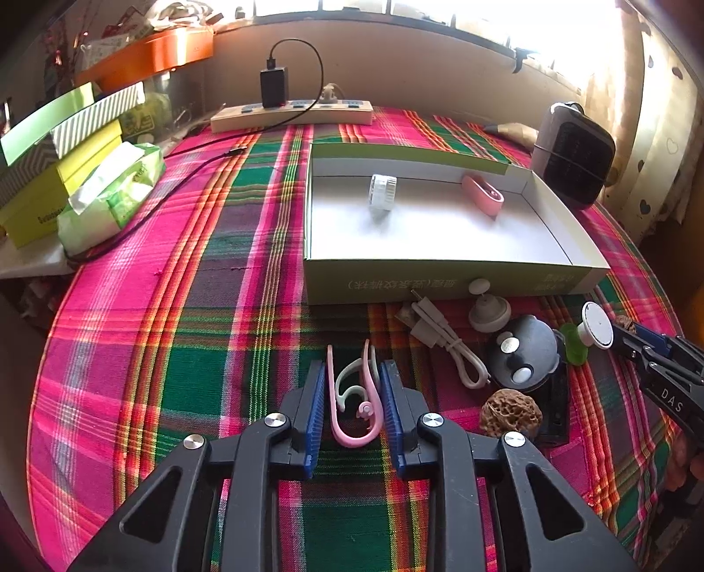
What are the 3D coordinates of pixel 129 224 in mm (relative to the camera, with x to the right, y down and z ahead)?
(-214, -72, 189)

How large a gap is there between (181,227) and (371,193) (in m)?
0.156

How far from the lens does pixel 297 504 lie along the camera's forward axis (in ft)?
0.296

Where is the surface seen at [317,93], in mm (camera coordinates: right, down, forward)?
(-71, -433, 448)

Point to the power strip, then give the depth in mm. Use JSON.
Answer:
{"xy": [292, 113], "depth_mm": 324}

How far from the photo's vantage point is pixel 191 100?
0.363 metres

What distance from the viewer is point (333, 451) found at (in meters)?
0.106

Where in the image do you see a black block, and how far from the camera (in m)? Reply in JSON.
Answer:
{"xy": [556, 404], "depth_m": 0.100}

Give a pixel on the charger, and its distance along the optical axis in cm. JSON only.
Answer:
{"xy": [273, 87], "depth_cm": 30.3}

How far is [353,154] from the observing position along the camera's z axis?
21.5cm

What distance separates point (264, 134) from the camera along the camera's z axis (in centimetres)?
31.3

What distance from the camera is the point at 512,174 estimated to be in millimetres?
232

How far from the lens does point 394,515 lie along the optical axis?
8.9 cm

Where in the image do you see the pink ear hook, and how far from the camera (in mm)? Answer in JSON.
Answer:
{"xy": [352, 422], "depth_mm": 115}

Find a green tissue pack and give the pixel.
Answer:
(110, 193)

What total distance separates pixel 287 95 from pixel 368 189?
278mm

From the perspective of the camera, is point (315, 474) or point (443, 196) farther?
point (443, 196)

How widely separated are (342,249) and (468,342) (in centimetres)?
9.7

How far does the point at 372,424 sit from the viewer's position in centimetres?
11.0

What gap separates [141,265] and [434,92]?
61.3cm

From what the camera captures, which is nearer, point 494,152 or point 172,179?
point 172,179

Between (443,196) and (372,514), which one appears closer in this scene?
(372,514)
